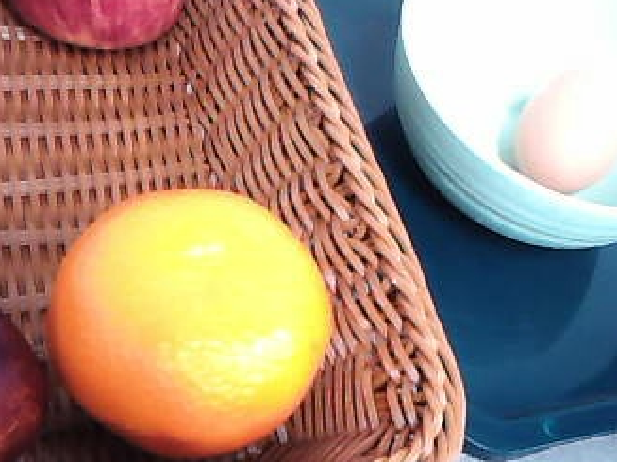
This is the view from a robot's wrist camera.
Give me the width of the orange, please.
7.3cm.

